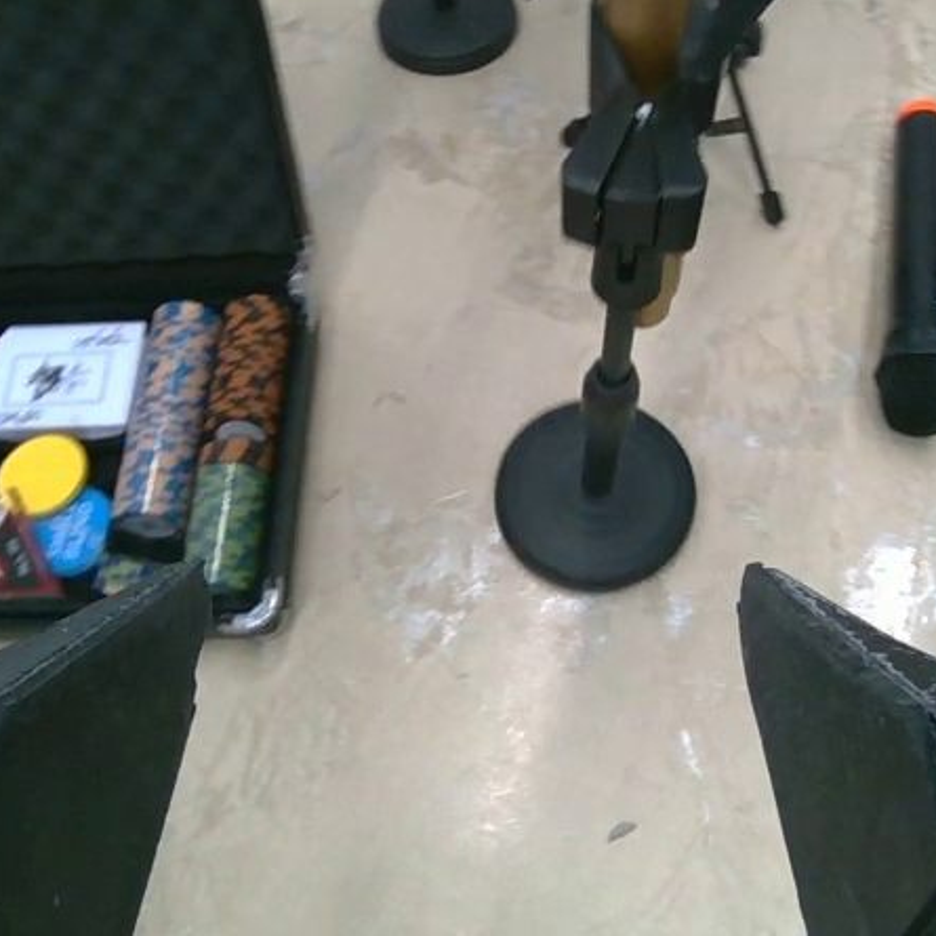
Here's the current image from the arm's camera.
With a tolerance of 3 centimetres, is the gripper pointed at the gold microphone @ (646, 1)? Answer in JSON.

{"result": false}

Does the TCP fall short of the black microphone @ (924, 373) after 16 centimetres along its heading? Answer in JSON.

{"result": true}

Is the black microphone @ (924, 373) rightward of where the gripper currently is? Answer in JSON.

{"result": true}

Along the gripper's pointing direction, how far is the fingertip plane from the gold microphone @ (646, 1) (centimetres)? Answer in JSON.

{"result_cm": 15.4}

